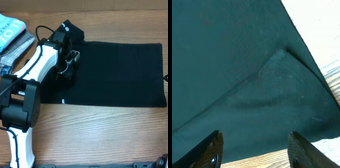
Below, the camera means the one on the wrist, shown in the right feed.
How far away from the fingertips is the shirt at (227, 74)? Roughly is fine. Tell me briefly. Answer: The shirt at (227, 74) lies roughly 18 centimetres from the fingertips.
